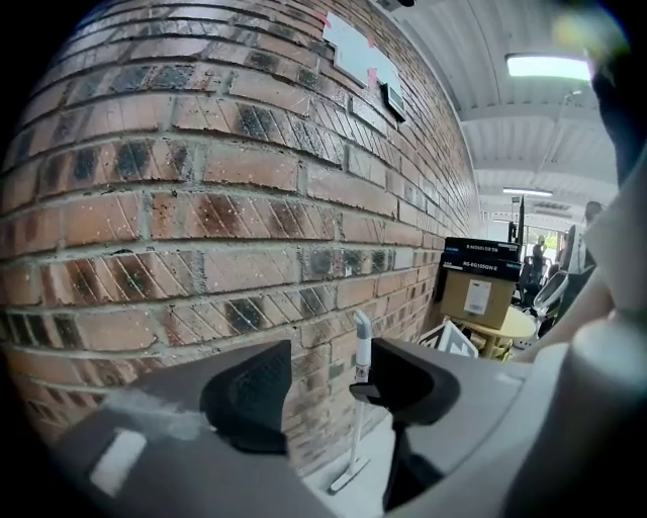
Operator: Check whether the distance from the camera to the broom at pixel 362,349 is below 10 centimeters. True or false?
Robot: False
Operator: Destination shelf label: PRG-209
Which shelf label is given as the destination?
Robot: The destination shelf label is PRG-209.
Operator: Please identify which of pixel 396,199 and pixel 291,336 is nearest the camera.
Robot: Pixel 291,336
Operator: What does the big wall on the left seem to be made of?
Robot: Bricks and mortar
Operator: Please give distance of pixel 291,336 from the broom at pixel 362,349. [cm]
Robot: 11.4 centimeters
Operator: Pixel 440,266 is how far from the camera? [cm]
Robot: 64.0 centimeters
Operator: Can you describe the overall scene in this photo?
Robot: A gripper with dark jaws is held in front of a brick wall, with a pale-handled tool standing upright near the jaws. To the right, boxes are stacked on a round wooden table, and a bright room with a white ceiling and lights stretches into the background.
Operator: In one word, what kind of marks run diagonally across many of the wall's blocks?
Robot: Grooves
